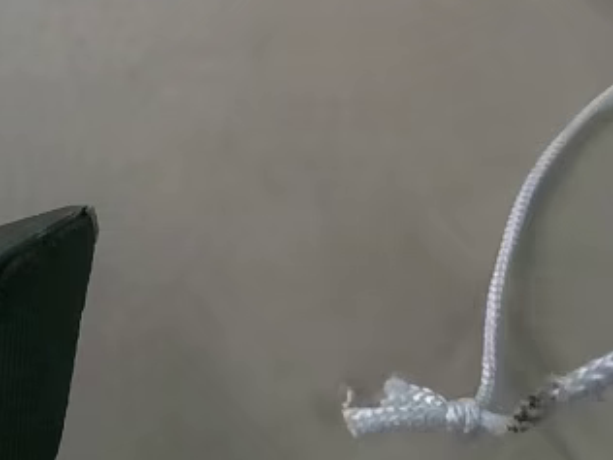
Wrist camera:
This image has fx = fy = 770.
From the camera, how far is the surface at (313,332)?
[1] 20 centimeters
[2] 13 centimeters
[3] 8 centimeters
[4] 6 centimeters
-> [2] 13 centimeters
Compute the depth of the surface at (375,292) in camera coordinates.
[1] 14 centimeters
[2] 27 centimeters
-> [1] 14 centimeters
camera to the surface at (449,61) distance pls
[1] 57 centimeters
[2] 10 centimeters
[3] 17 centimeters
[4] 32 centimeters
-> [3] 17 centimeters
